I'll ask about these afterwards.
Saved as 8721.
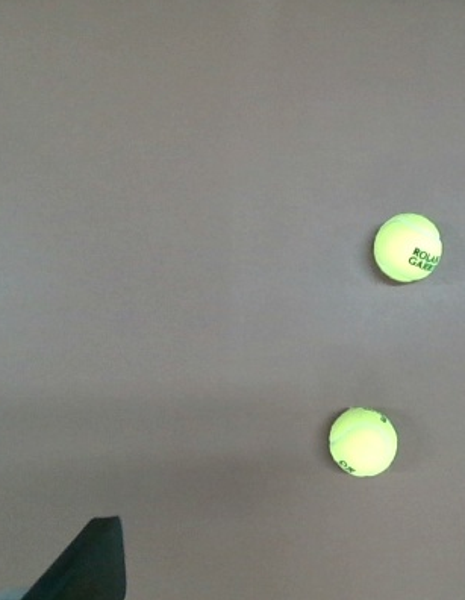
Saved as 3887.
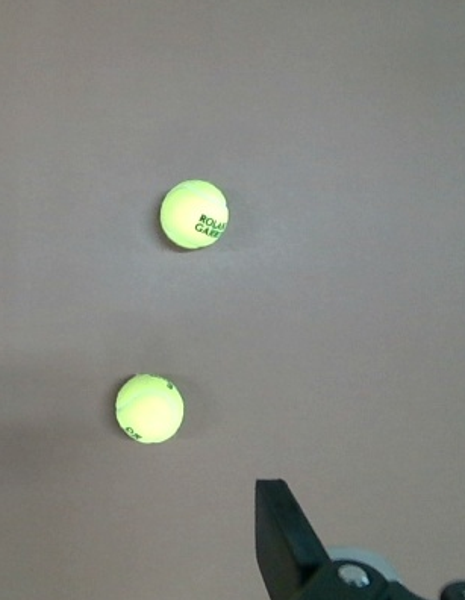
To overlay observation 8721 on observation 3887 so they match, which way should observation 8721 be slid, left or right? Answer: left
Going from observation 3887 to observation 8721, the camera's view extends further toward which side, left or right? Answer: left
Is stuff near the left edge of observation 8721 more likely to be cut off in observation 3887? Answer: yes
